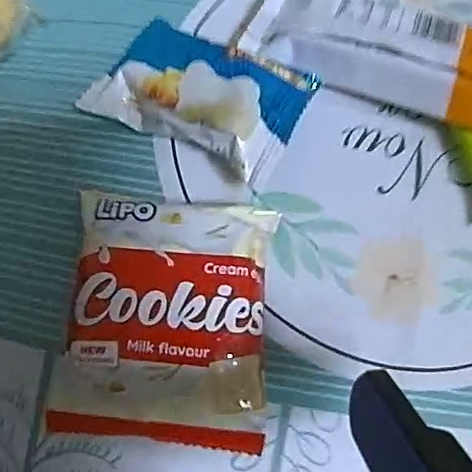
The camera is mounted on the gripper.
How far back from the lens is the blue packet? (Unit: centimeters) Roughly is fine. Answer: Looking through the camera, the blue packet is about 17 cm away.
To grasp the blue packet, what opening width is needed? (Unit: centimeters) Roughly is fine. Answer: The real width of the blue packet is roughly 4 cm.
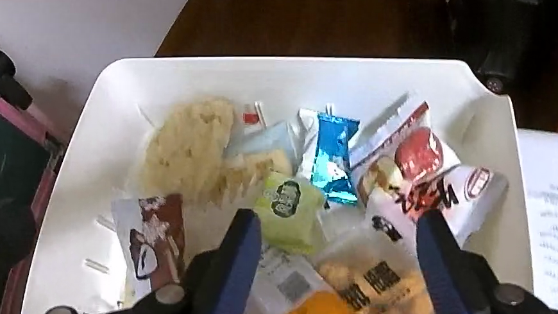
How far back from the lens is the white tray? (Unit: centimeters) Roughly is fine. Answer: Looking through the camera, the white tray is about 28 cm away.
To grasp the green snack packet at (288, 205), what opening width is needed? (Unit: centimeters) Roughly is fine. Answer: The real width of the green snack packet at (288, 205) is roughly 4 cm.
